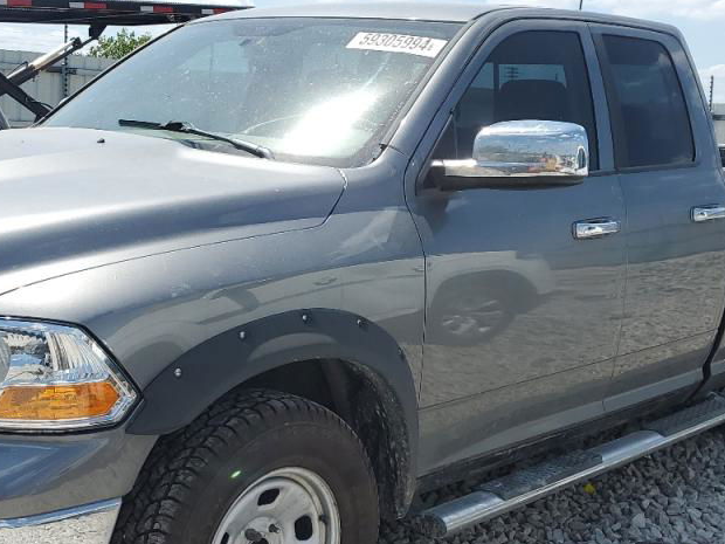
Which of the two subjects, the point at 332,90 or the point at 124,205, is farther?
the point at 332,90

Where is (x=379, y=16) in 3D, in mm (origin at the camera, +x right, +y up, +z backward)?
(54, 869, -3973)

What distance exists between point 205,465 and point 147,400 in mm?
231

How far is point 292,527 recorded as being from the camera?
3.08 meters

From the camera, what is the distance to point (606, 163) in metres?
4.28

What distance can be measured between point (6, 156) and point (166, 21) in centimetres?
1151

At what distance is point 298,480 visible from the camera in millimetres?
3025

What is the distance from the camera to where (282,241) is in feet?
9.84

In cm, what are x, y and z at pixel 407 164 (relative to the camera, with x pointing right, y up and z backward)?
(13, 31, -339)

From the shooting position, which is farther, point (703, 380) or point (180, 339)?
point (703, 380)

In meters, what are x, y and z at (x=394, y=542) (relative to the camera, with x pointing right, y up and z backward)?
(0.12, -1.01, -4.24)

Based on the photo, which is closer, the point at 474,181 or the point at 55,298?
the point at 55,298

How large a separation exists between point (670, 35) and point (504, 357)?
6.56 feet

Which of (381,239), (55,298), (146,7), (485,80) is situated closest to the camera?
(55,298)

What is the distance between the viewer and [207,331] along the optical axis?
8.99 feet

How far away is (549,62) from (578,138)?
2.85 feet

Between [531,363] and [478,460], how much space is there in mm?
367

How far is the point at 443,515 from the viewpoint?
11.5 feet

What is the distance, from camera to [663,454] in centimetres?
569

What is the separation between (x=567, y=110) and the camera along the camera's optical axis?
13.9 ft

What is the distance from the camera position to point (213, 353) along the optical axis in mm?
2733

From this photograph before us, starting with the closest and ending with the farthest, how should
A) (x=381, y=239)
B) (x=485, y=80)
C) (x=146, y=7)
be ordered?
1. (x=381, y=239)
2. (x=485, y=80)
3. (x=146, y=7)

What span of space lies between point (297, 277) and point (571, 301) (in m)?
1.30
